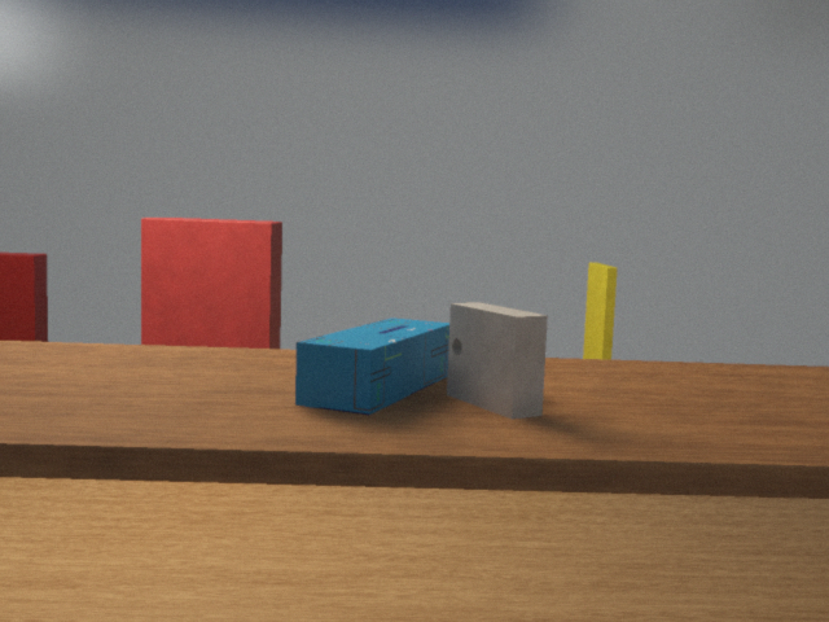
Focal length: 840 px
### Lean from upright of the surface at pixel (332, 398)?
About 0 degrees

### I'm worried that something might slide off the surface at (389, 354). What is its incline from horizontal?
About 90 degrees

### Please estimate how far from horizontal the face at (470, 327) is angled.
About 90 degrees

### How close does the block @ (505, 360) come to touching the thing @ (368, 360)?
About 0.035 meters

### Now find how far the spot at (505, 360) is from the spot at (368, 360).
About 0.143 meters

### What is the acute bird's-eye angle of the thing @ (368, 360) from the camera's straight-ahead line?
About 22 degrees

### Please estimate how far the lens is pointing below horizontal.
About 7 degrees

